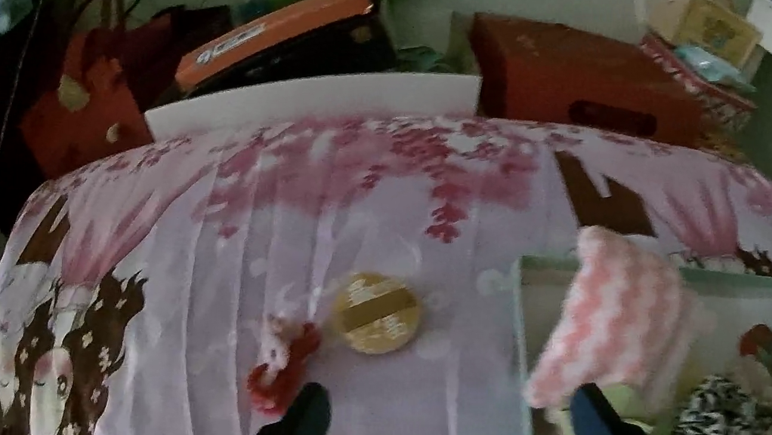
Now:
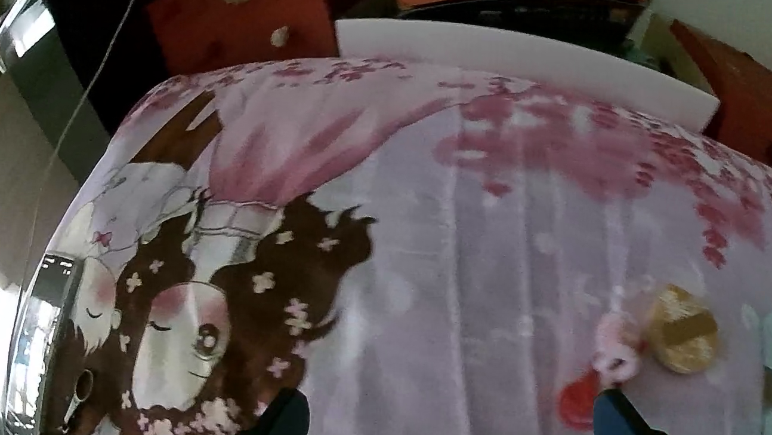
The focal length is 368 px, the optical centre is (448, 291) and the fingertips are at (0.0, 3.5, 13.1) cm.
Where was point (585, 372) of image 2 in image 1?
[258, 366]
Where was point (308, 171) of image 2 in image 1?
[114, 252]
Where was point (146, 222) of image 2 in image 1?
[27, 310]
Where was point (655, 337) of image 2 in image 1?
[335, 325]
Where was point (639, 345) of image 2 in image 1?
[284, 335]
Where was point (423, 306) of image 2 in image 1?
[166, 337]
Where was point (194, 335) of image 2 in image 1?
[56, 384]
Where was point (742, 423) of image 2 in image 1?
[477, 393]
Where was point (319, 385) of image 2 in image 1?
[114, 403]
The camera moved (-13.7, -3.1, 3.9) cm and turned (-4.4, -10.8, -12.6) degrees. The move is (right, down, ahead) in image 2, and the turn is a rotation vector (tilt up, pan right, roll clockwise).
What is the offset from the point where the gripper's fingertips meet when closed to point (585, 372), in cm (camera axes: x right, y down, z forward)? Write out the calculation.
Same point in image 1: (258, 366)
Lens distortion: too large to triangulate
Estimated depth ≈ 17.7 cm
Right of the camera ≈ 7.0 cm
Down from the camera ≈ 4.1 cm
Offset = (right, down, depth) − fingertips = (7.0, 4.1, 17.7) − (0.0, 3.5, 13.1) = (7.0, 0.6, 4.6) cm
Would closing now pinch that exact spot? no
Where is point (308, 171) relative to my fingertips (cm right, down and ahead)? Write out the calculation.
Same point in image 1: (114, 252)
Lens distortion: too large to triangulate
Estimated depth ≈ 22.9 cm
Right of the camera ≈ -9.5 cm
Down from the camera ≈ -8.2 cm
Offset = (right, down, depth) − fingertips = (-9.5, -8.2, 22.9) − (0.0, 3.5, 13.1) = (-9.5, -11.7, 9.8) cm
Would closing now pinch that exact spot? no
